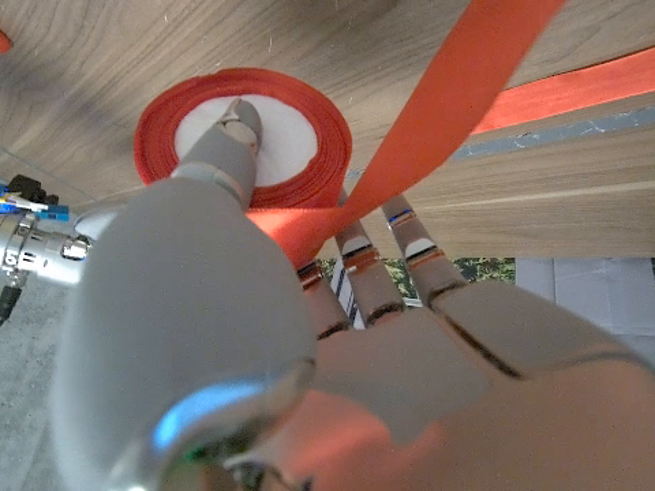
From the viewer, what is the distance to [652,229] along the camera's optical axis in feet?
1.318

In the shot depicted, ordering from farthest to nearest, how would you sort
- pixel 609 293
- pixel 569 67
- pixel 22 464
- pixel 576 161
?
pixel 22 464 → pixel 609 293 → pixel 576 161 → pixel 569 67

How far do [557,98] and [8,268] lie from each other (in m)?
0.504

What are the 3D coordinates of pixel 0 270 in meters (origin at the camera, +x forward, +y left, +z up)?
(0.255, 0.309, -0.022)

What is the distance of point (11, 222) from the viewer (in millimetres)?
255

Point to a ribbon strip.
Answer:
(453, 94)

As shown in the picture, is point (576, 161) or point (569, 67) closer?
point (569, 67)

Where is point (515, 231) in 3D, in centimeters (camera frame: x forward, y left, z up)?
(46.0, -26.1, 1.8)

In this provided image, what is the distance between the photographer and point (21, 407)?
27.91 inches

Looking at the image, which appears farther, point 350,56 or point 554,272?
point 554,272

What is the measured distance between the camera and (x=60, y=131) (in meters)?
0.454

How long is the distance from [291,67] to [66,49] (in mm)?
258

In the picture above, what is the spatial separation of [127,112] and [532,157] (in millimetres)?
481

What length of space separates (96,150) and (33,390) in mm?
694

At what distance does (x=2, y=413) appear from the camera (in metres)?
0.677

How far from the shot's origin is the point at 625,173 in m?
0.332

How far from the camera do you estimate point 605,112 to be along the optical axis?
276 millimetres

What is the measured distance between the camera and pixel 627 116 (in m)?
0.277
